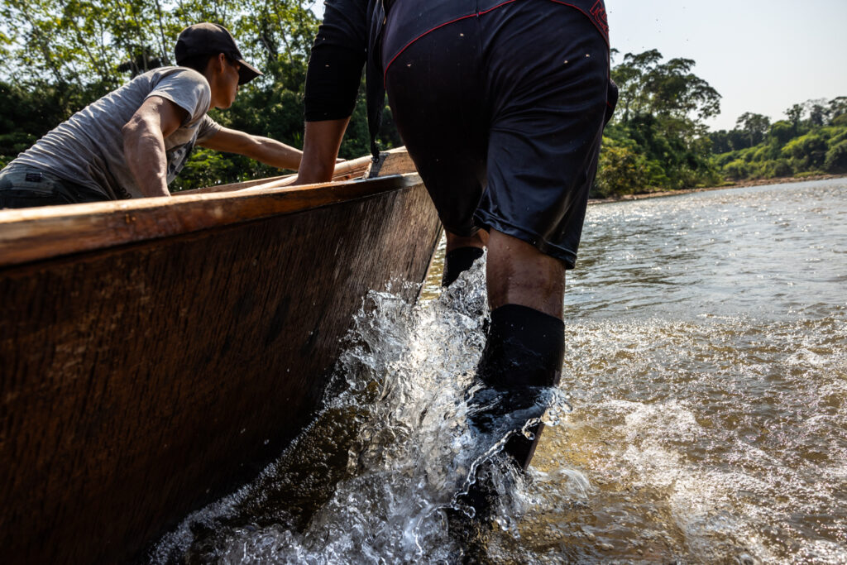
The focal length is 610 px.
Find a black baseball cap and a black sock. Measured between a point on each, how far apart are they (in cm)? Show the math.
Black baseball cap: at (212, 46), depth: about 185.0 cm
Black sock: at (521, 366), depth: about 95.1 cm
Difference in the image plane: about 116.9 cm
Depth difference = 185.0 - 95.1 = 89.9 cm
Distance = sqrt(difference in the image plane^2 + depth difference^2) = sqrt(116.9^2 + 89.9^2) = 147.5 cm
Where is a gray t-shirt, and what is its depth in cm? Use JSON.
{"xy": [104, 136], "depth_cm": 161.2}
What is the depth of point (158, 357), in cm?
79.4
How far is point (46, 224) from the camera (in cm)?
62.1
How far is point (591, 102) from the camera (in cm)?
95.6
